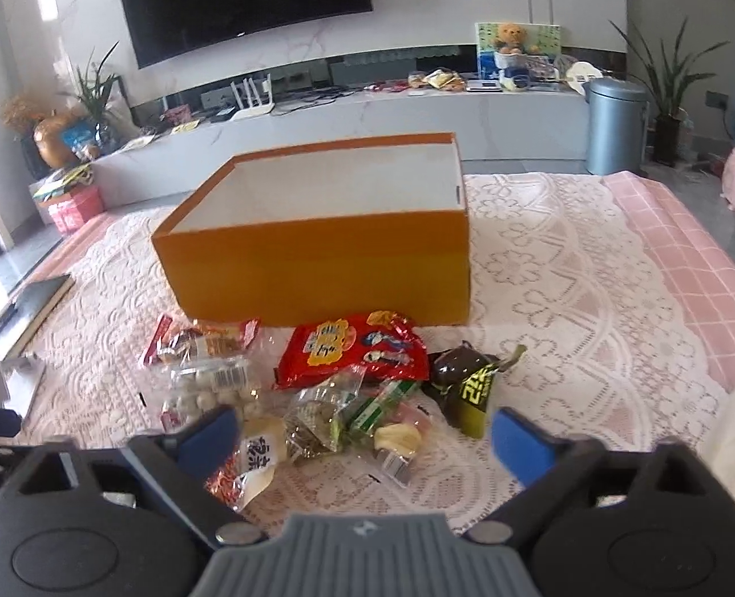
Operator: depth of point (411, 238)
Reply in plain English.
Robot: Measured from the camera, point (411, 238) is 33.8 centimetres away.
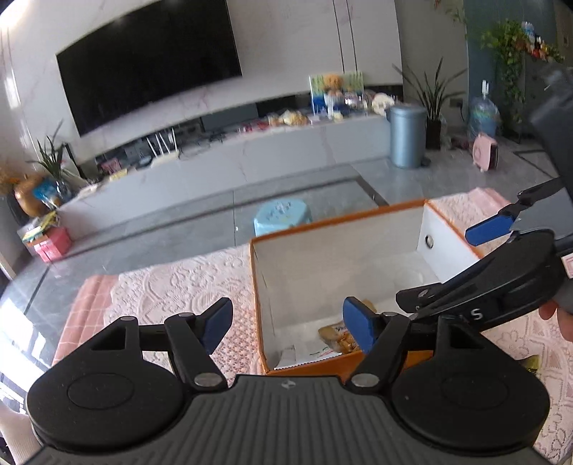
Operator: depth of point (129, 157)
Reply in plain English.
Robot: Measured from the camera, point (129, 157) is 163.0 centimetres away.
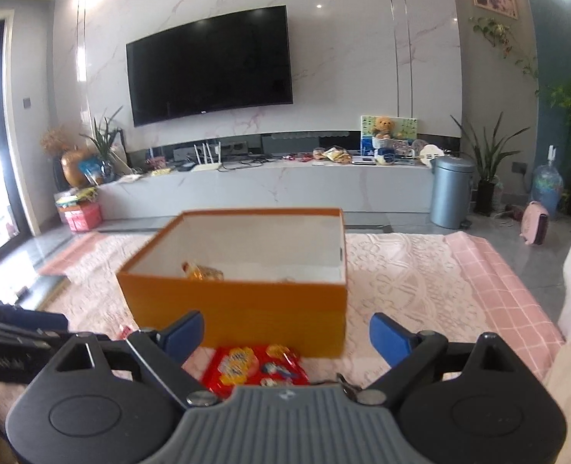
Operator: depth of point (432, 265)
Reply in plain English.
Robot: Measured from the camera, point (432, 265) is 49.9 centimetres away.
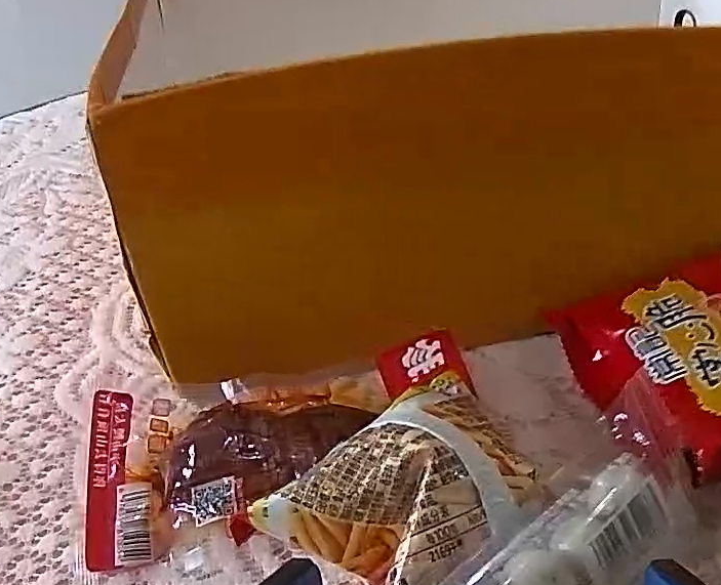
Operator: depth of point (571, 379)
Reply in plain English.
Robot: Measured from the camera, point (571, 379) is 25.9 centimetres away.
